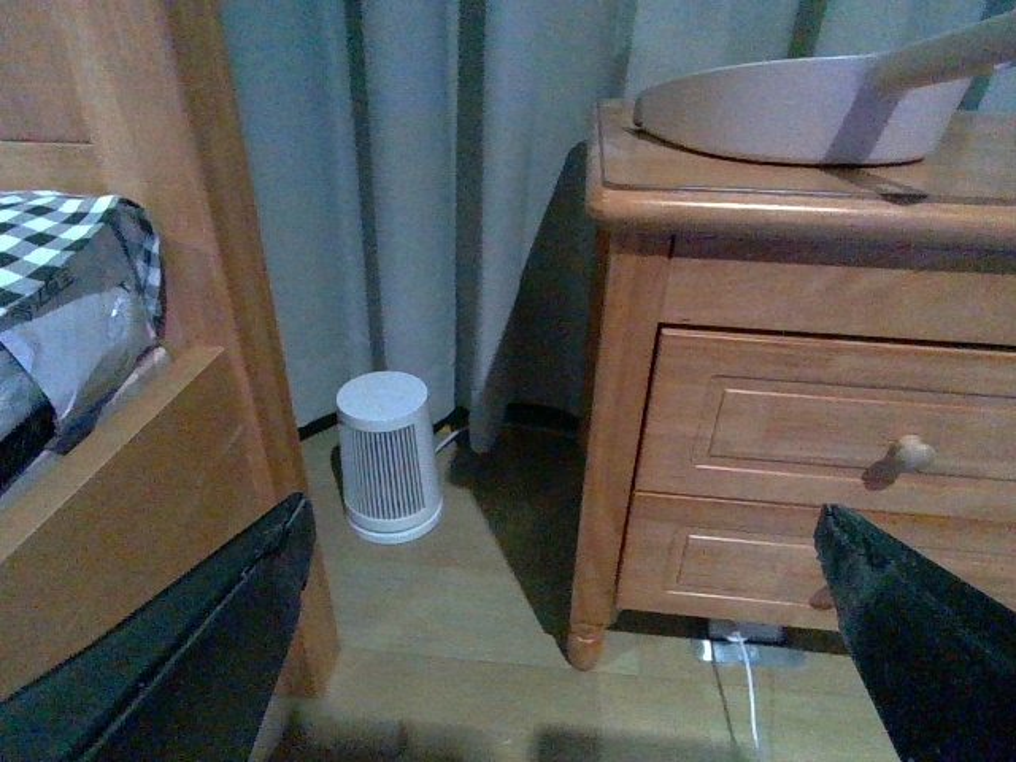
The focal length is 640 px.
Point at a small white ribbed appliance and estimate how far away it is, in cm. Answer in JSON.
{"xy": [389, 456], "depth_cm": 76.5}
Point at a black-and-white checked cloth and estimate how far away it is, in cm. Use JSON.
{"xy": [57, 235], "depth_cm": 31.4}
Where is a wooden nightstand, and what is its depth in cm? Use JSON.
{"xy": [762, 413], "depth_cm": 44.9}
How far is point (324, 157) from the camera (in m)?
0.794
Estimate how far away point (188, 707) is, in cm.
6.7
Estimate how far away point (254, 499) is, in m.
0.468
